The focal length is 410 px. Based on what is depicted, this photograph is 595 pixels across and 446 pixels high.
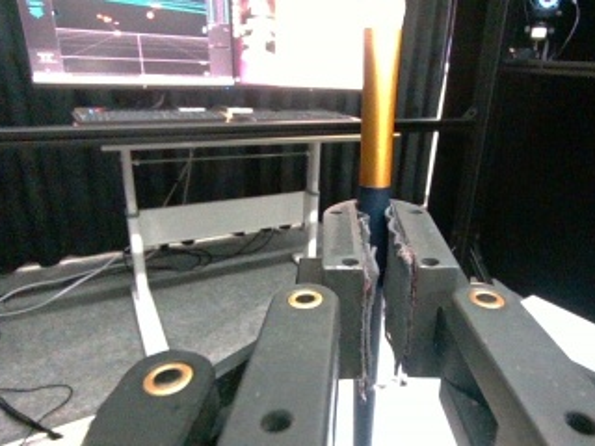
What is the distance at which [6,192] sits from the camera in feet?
5.66

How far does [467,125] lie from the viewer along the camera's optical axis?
135.4cm

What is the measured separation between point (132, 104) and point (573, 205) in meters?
1.55

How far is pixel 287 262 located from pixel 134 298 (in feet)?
2.29

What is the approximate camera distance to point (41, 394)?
123.7cm

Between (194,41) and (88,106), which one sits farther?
(88,106)

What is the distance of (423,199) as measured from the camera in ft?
8.98

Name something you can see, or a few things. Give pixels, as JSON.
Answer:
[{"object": "handle", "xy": [378, 119]}]

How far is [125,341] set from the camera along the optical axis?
1463mm

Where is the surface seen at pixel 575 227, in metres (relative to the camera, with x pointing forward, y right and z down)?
(1.151, 0.848, 0.014)

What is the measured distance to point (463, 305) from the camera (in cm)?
6.7

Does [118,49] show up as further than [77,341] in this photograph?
No

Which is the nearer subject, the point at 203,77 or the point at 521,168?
the point at 521,168

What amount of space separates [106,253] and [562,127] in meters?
1.94

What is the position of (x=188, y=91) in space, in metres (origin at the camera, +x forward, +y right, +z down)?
(1.537, -0.398, -0.486)

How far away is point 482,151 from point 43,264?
6.197ft

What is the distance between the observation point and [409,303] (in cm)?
7.7

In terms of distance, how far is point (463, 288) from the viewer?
7.1cm
